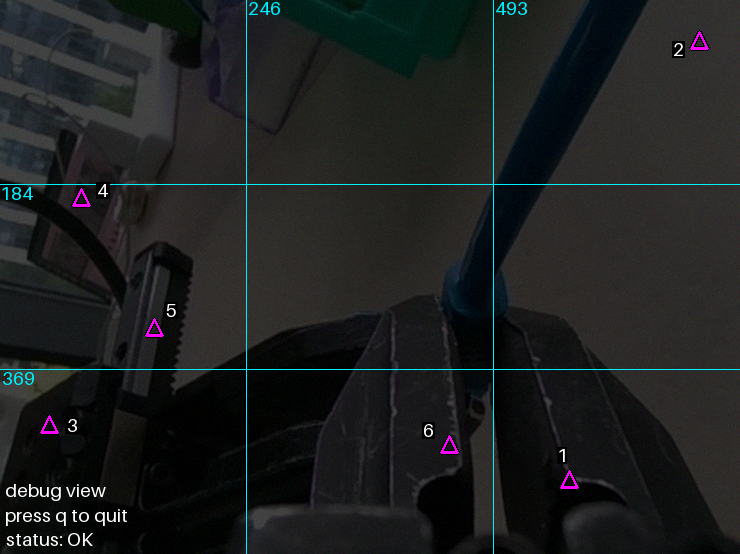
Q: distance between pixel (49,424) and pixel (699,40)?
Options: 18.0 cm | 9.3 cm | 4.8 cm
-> 18.0 cm
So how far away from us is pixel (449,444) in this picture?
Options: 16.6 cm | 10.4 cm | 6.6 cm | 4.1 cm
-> 6.6 cm
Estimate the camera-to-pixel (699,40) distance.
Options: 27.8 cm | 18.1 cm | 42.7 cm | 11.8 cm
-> 18.1 cm
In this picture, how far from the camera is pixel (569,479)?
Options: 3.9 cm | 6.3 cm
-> 6.3 cm
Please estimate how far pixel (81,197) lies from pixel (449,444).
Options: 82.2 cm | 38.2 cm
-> 82.2 cm
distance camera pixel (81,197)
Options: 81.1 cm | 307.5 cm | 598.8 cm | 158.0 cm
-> 81.1 cm
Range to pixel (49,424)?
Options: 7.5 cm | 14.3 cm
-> 14.3 cm
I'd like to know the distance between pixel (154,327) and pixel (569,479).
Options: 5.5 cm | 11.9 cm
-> 11.9 cm
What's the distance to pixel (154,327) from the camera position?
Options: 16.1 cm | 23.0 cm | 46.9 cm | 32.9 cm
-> 16.1 cm
